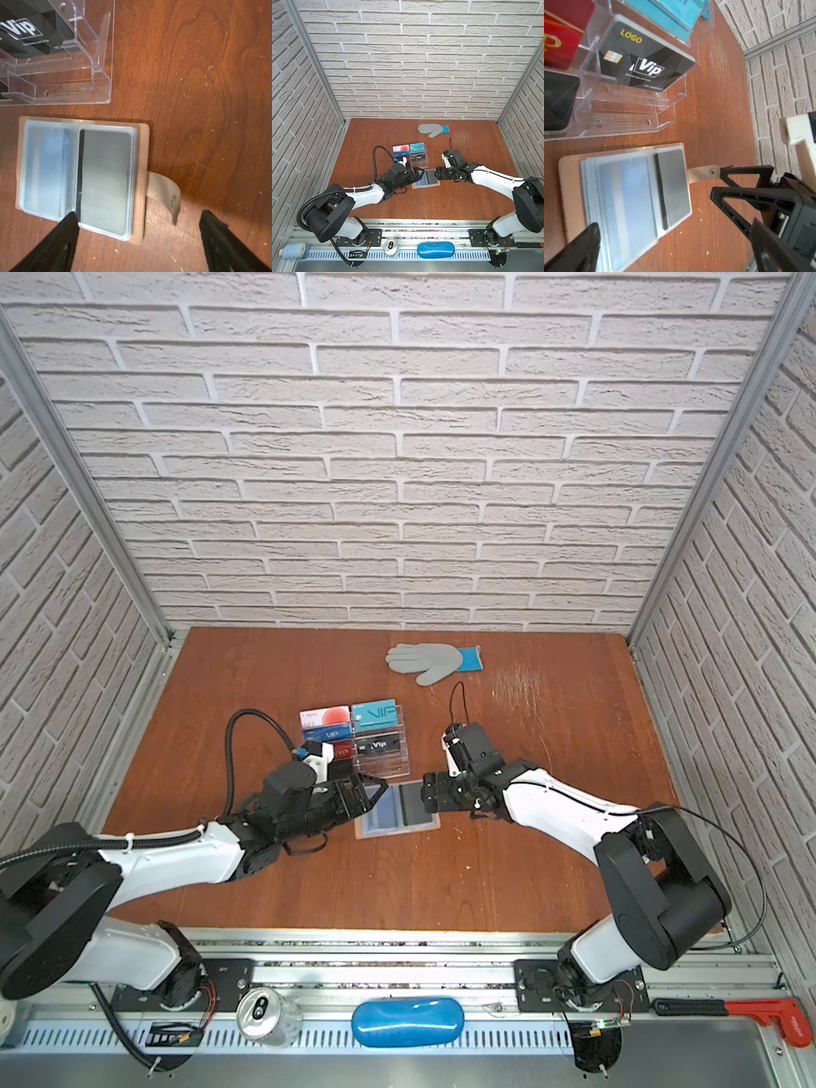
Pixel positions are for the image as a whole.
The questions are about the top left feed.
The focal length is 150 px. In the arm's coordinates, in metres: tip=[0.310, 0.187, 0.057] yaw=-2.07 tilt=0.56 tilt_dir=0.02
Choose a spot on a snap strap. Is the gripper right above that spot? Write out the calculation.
Snap strap: at (163, 188)
Spot straight below the gripper: (152, 191)
Gap right in the picture ≈ 0.010 m
Gap up in the picture ≈ 0.004 m
Picture right, in the arm's axes = (cos(yaw), sin(yaw)) = (cos(-2.07), sin(-2.07)) = (-0.479, -0.878)
Picture up, in the arm's axes = (-sin(yaw), cos(yaw)) = (0.878, -0.479)
Move = gap right × picture right + gap up × picture up = 0.010 × (-0.479, -0.878) + 0.004 × (0.878, -0.479) = (-0.001, -0.011) m
Goal = tip + move = (0.310, 0.187) + (-0.001, -0.011) = (0.309, 0.176) m
Distance to move = √((-0.001)² + (-0.011)²) = 0.011 m
Lined up (within 0.02 m)? 0.011 < 0.02, so yes
